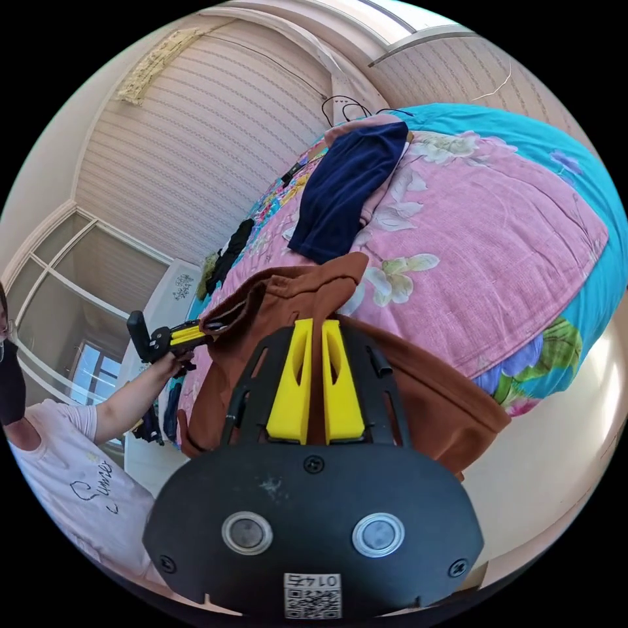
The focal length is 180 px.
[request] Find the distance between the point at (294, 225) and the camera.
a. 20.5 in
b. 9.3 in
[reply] a.
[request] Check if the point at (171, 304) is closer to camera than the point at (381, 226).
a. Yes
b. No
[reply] b.
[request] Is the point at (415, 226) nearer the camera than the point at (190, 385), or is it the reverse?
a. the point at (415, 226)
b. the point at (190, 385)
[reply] a.
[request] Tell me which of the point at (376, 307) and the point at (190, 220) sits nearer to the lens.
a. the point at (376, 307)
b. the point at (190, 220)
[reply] a.
